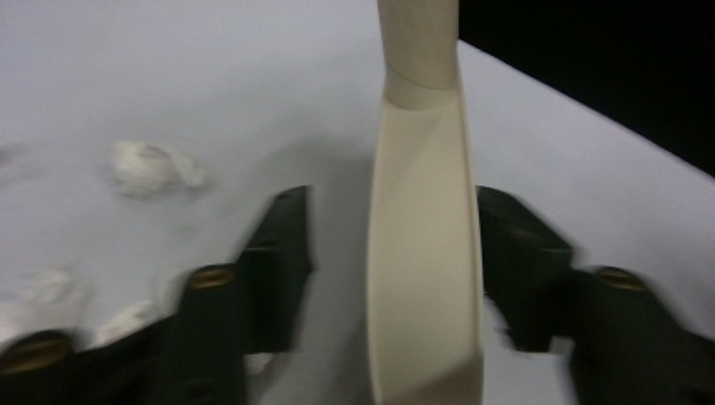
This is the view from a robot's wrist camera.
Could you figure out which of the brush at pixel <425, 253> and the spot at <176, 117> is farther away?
spot at <176, 117>
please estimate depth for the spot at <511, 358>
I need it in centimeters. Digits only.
16
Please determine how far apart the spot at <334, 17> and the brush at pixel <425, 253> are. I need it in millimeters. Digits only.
324
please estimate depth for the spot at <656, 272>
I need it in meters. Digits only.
0.22
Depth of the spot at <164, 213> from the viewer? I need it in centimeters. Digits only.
16
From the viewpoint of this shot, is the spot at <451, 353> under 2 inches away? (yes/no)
No
